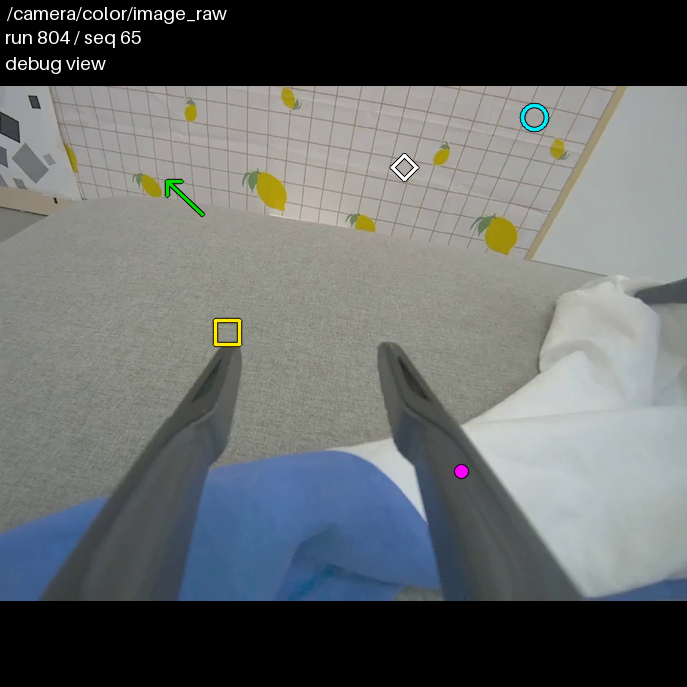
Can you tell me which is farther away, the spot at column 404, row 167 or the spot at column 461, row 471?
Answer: the spot at column 404, row 167
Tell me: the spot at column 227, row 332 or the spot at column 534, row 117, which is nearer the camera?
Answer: the spot at column 227, row 332
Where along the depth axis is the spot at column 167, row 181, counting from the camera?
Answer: ~861 mm
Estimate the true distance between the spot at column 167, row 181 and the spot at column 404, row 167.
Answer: ~612 mm
